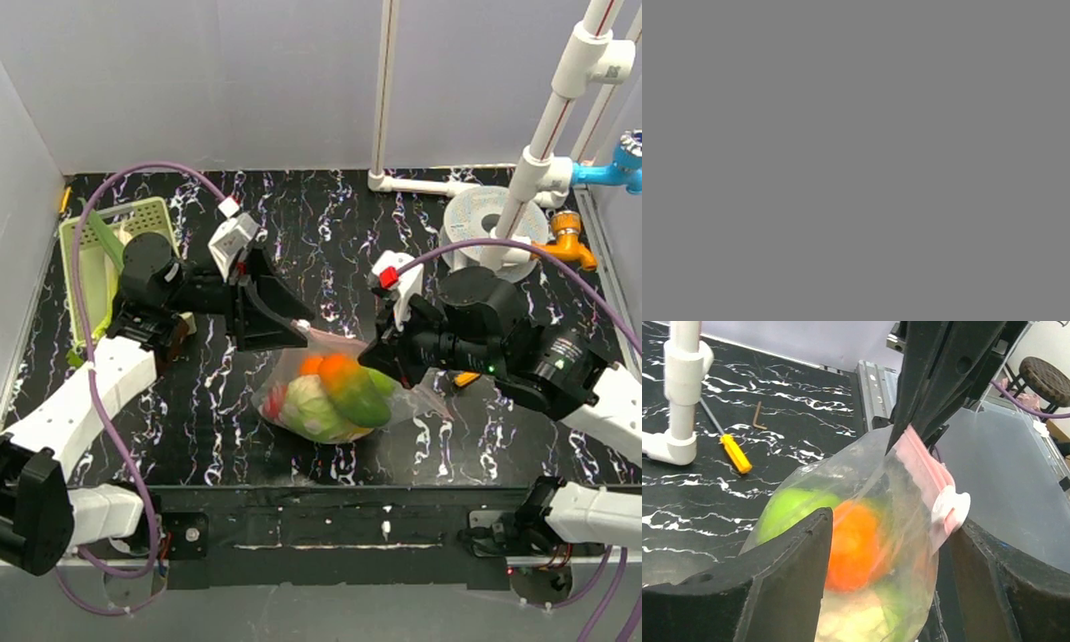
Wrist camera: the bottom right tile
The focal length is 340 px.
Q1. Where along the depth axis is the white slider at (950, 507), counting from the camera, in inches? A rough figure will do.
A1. About 5 inches

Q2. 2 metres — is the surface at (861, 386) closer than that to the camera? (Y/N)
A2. Y

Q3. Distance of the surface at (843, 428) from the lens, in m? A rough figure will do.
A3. About 0.63 metres

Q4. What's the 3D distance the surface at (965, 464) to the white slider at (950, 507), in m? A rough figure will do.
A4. About 0.60 metres

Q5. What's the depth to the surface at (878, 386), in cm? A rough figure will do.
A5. About 76 centimetres

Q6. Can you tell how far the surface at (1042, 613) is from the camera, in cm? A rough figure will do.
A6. About 5 centimetres

